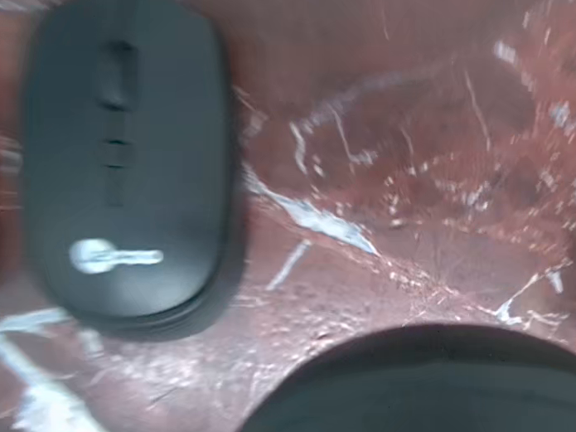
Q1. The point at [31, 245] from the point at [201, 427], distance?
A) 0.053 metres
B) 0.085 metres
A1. B

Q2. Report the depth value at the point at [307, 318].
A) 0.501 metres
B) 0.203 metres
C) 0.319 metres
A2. B

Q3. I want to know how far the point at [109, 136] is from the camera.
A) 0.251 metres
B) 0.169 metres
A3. B

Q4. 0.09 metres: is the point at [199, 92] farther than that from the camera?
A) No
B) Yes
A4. B

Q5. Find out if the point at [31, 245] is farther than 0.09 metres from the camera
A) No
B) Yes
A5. B

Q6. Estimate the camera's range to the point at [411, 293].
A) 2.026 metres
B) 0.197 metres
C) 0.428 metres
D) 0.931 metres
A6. B

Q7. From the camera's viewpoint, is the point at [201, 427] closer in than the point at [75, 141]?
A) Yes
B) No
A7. B

